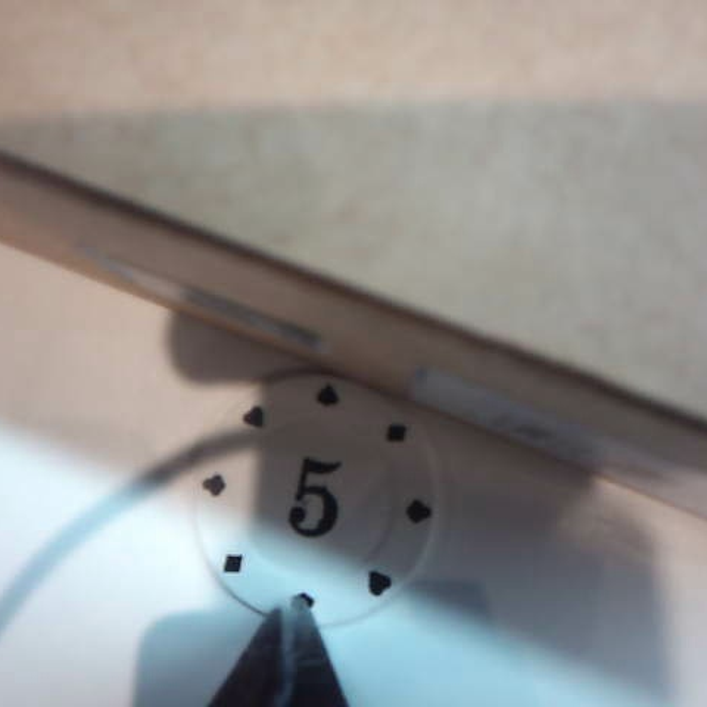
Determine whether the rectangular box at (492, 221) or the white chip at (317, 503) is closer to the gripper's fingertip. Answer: the white chip
